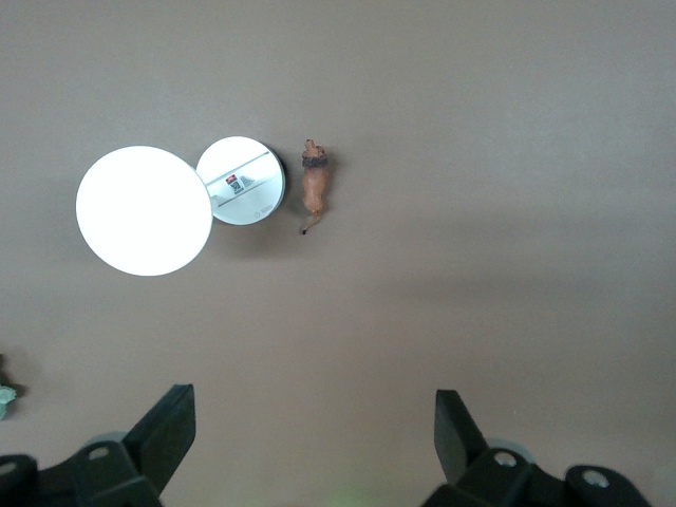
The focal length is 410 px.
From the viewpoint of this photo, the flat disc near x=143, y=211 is 37.2 centimeters away.
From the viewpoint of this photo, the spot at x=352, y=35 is 55.1 centimeters away.
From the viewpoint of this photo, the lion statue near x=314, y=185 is 53.2 centimeters away.
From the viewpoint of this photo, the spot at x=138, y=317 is 61.9 centimeters away.
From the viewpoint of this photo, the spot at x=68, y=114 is 56.1 centimeters away.
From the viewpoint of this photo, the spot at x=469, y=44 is 55.7 centimeters away.
